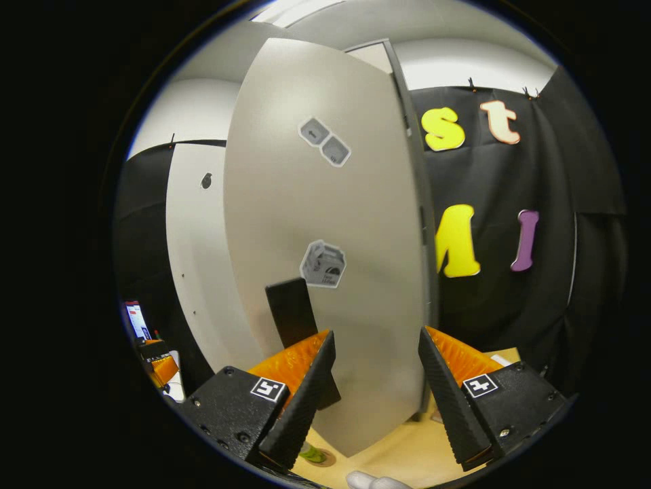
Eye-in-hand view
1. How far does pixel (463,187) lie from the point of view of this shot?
It's about 0.641 meters away.
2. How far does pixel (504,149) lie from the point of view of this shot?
It's about 0.500 meters away.
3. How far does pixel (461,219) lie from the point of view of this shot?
It's about 0.664 meters away.
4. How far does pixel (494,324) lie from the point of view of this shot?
It's about 0.613 meters away.
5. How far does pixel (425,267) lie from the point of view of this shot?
It's about 0.267 meters away.
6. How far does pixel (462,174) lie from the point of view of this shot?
It's about 0.635 meters away.
